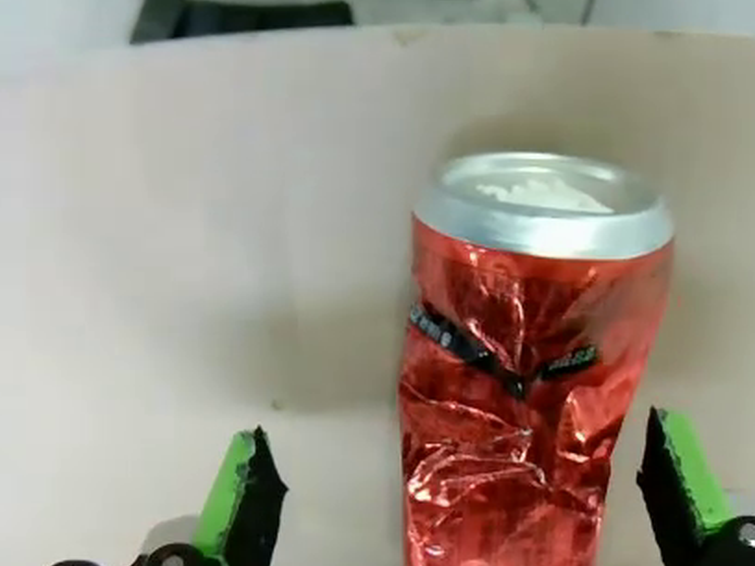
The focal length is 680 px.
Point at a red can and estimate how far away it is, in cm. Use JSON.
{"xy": [541, 267], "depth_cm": 11.4}
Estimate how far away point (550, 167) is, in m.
0.140
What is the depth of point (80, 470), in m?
0.187
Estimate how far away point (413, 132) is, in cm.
15.1
